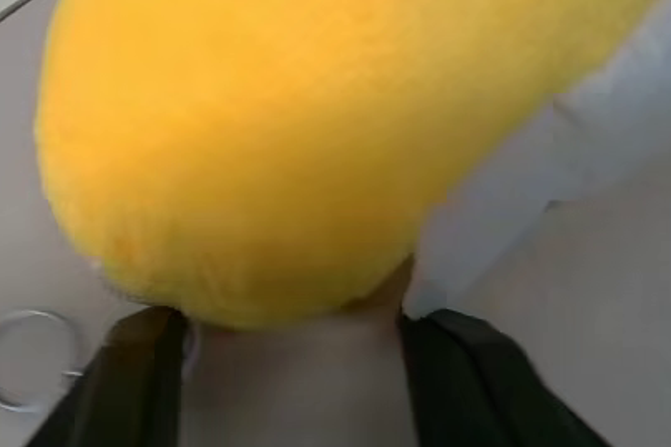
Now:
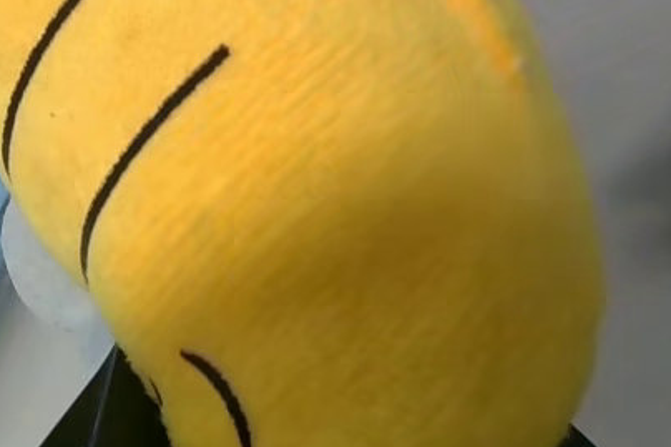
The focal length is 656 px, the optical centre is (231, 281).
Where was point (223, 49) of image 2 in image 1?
out of view
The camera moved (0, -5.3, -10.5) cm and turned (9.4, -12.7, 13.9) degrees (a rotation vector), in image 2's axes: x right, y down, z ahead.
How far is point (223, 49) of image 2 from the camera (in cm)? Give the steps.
Same point in image 1: out of view, so can't triangulate
Depth ≈ 6.0 cm
